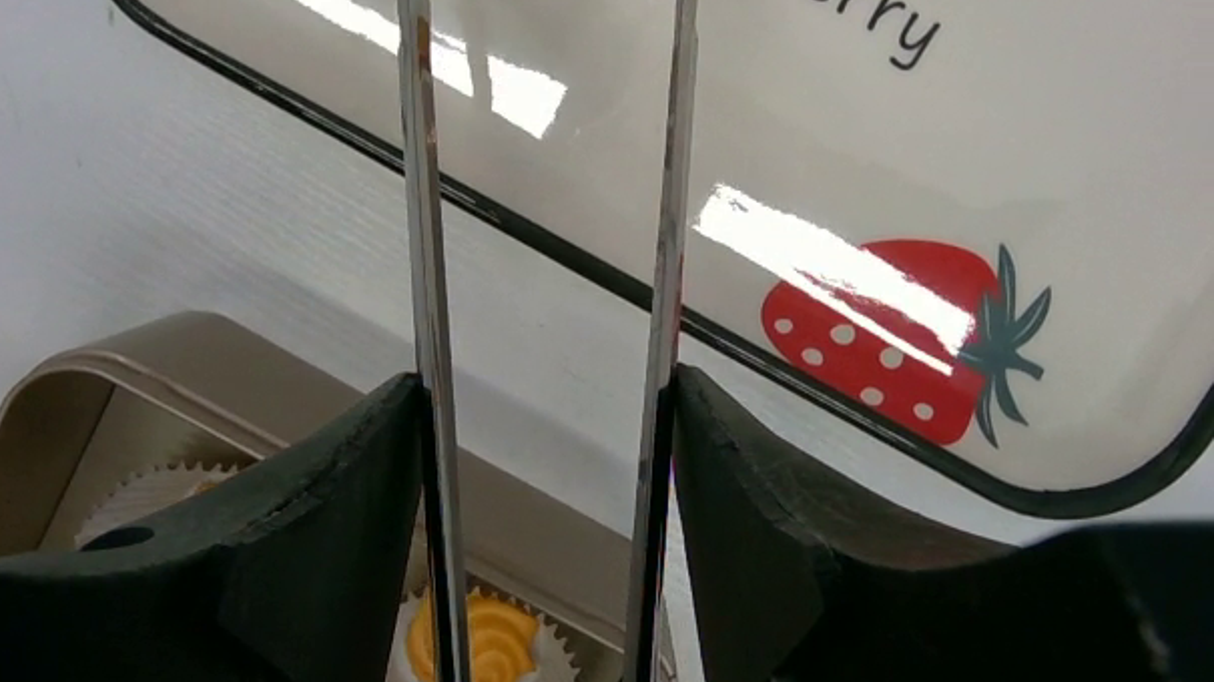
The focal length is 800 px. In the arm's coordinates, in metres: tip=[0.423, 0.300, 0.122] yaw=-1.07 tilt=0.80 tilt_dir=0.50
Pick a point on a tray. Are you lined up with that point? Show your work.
Tray: at (954, 127)
Where the gripper would land if lowered vertically: (559, 328)
Error right in the picture ≈ 0.113 m
Error up in the picture ≈ 0.058 m
Picture right, in the arm's axes = (cos(yaw), sin(yaw)) = (cos(-1.07), sin(-1.07)) = (0.480, -0.877)
Picture up, in the arm's axes = (-sin(yaw), cos(yaw)) = (0.877, 0.480)
Move = error right × picture right + error up × picture up = 0.113 × (0.480, -0.877) + 0.058 × (0.877, 0.480) = (0.105, -0.071) m
New position = tip + move = (0.423, 0.300) + (0.105, -0.071) = (0.528, 0.229) m
Length of the move = √(0.105² + (-0.071)²) = 0.127 m
Lined up (within 0.02 m)? 0.127 ≥ 0.02, so no
